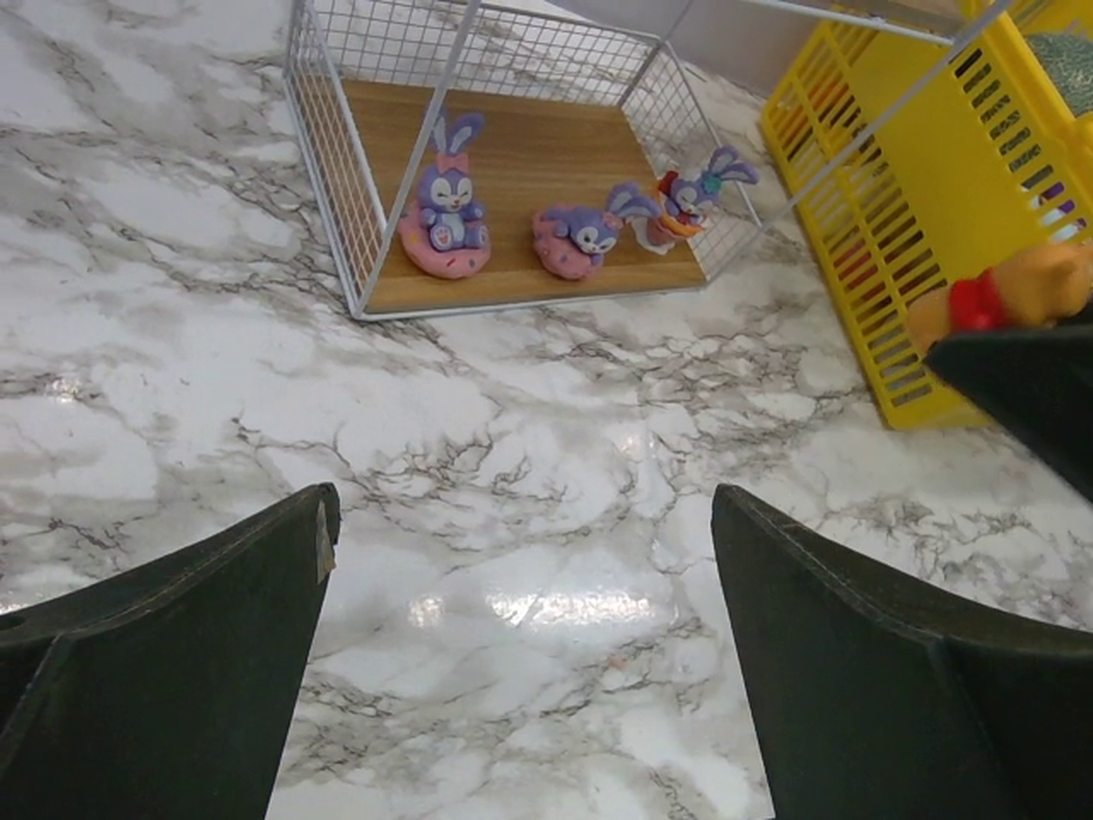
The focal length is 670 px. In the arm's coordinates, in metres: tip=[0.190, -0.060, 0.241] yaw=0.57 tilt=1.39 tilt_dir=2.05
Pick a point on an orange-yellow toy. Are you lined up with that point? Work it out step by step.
Orange-yellow toy: at (1042, 286)
Where the gripper would land, going straight down: (345, 653)
Offset right in the image ≈ 0.130 m
Offset up in the image ≈ 0.064 m
Image right, in the arm's axes = (cos(yaw), sin(yaw)) = (cos(0.57), sin(0.57)) = (0.842, 0.540)
Image up, in the arm's axes = (-sin(yaw), cos(yaw)) = (-0.540, 0.842)
Move = offset right × image right + offset up × image up = 0.130 × (0.842, 0.540) + 0.064 × (-0.540, 0.842) = (0.075, 0.124) m
Target = tip + move = (0.190, -0.060) + (0.075, 0.124) = (0.265, 0.064) m
Distance to move = √(0.075² + 0.124²) = 0.145 m
Lined up (within 0.02 m)? 0.145 ≥ 0.02, so no
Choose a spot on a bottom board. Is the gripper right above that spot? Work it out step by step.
Bottom board: at (540, 154)
Where the gripper would land, going straight down: (345, 653)
Offset right in the image ≈ 0.093 m
Offset up in the image ≈ 0.376 m
Image right, in the arm's axes = (cos(yaw), sin(yaw)) = (cos(0.57), sin(0.57)) = (0.842, 0.540)
Image up, in the arm's axes = (-sin(yaw), cos(yaw)) = (-0.540, 0.842)
Move = offset right × image right + offset up × image up = 0.093 × (0.842, 0.540) + 0.376 × (-0.540, 0.842) = (-0.125, 0.367) m
Target = tip + move = (0.190, -0.060) + (-0.125, 0.367) = (0.065, 0.307) m
Distance to move = √((-0.125)² + 0.367²) = 0.388 m
Lined up (within 0.02 m)? 0.388 ≥ 0.02, so no
